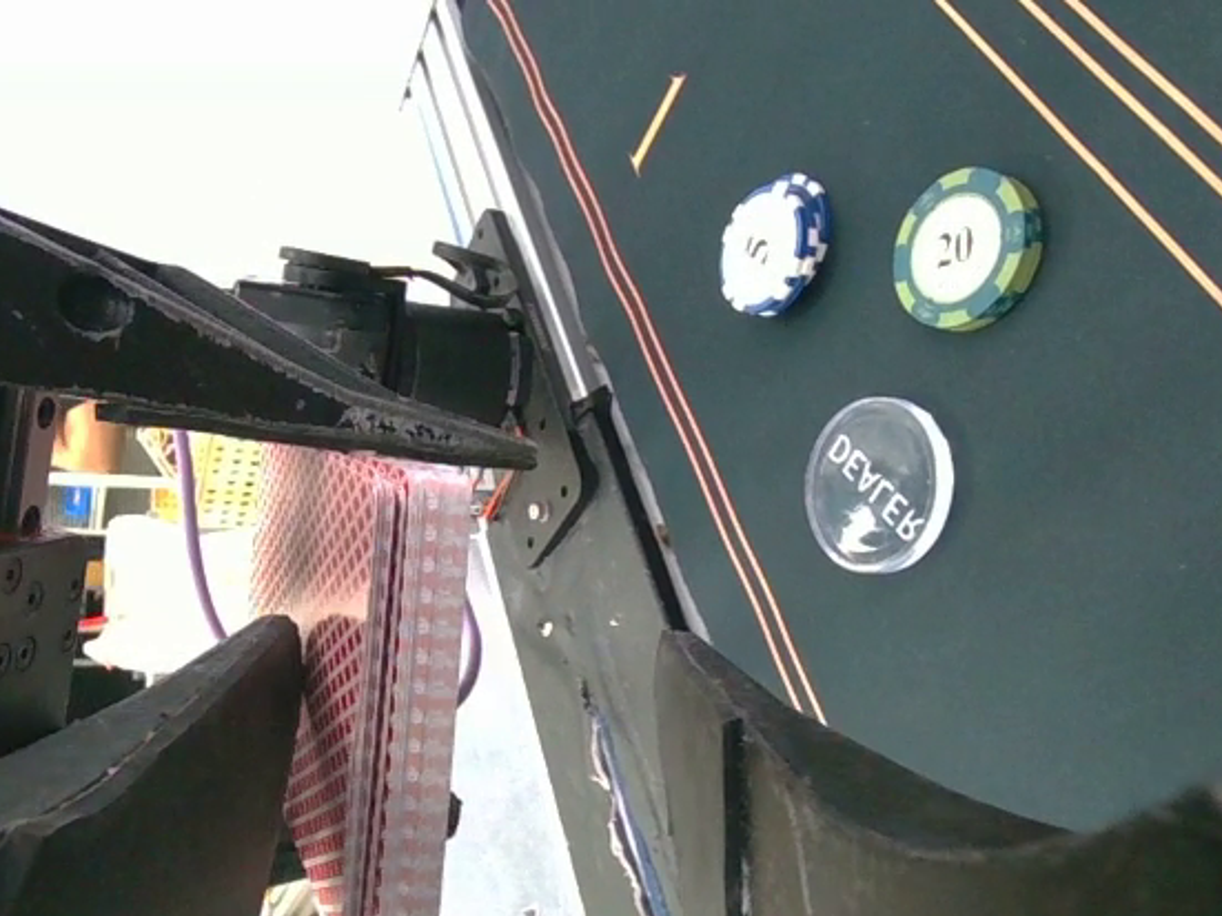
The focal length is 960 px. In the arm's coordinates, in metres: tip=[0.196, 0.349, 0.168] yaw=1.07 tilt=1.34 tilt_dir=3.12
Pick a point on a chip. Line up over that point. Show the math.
Chip: pixel (970, 238)
Going straight down, the gripper lands at: (475, 642)
Offset right in the picture ≈ -0.012 m, after correcting for the viewing angle (in raw pixels, the point is right of the landing spot)
Offset up in the picture ≈ 0.104 m
Picture right, in the arm's axes = (cos(yaw), sin(yaw)) = (cos(1.07), sin(1.07)) = (0.480, 0.877)
Picture up, in the arm's axes = (-sin(yaw), cos(yaw)) = (-0.877, 0.480)
Move = offset right × picture right + offset up × picture up = -0.012 × (0.480, 0.877) + 0.104 × (-0.877, 0.480) = (-0.097, 0.039) m
Goal = tip + move = (0.196, 0.349) + (-0.097, 0.039) = (0.099, 0.388) m
Length of the move = √((-0.097)² + 0.039²) = 0.105 m
Lined up before moving (within 0.02 m)? 0.105 ≥ 0.02, so no
